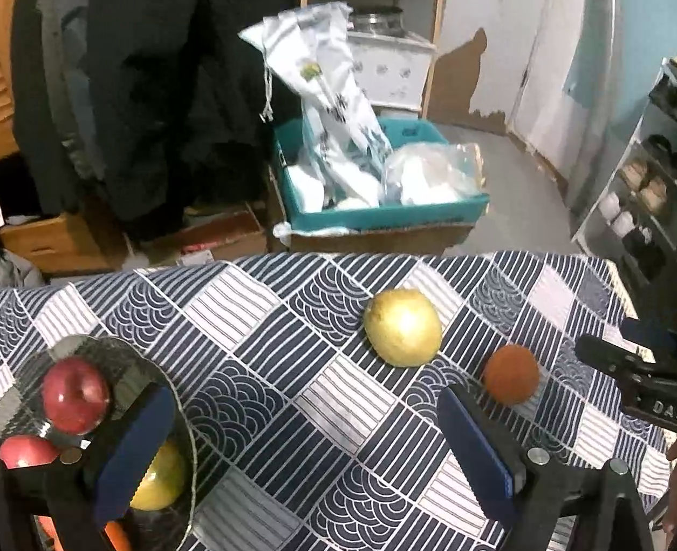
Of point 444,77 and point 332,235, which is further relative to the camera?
point 444,77

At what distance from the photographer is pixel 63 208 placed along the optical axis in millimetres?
435

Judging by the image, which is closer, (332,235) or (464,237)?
(332,235)

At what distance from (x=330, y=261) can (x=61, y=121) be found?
476 millimetres

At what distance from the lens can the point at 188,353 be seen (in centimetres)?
28.3

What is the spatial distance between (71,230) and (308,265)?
2.109ft

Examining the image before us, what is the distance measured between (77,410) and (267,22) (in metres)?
0.48

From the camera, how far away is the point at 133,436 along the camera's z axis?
0.07 meters

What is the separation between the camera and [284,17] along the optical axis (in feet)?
1.14

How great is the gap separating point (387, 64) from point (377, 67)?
0.079 ft

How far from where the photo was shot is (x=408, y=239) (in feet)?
1.80

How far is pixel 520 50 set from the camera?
1.23 metres

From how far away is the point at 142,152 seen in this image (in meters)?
0.41

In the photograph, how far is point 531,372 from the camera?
28.1 centimetres

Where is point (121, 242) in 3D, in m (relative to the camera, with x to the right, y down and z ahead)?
(-0.573, -0.094, 0.743)

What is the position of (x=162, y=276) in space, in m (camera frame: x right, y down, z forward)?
(-0.191, -0.001, 0.324)

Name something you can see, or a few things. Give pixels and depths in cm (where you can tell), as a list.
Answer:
- shoe rack (668, 153)
- green-yellow fruit (161, 477): 17.2 cm
- teal crate (376, 213): 48.4 cm
- pear (402, 325): 27.9 cm
- dark glass bowl (177, 401)

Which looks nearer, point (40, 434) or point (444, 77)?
point (40, 434)
